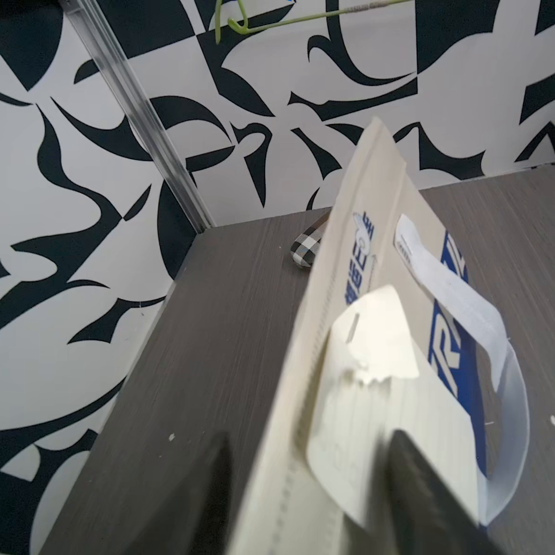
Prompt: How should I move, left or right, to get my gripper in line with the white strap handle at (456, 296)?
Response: right

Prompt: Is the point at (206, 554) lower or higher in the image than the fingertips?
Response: lower

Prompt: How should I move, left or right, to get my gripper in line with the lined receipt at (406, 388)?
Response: right

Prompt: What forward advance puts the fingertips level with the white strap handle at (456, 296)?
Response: roughly 8.5 cm

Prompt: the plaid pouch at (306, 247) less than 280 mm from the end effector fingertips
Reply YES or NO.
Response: NO

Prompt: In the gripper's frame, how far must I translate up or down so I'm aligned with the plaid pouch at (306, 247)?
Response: down 9.8 cm

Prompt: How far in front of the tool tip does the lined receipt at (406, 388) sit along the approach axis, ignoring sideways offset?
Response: roughly 1.9 cm

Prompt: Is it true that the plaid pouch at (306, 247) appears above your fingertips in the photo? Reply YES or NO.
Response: YES

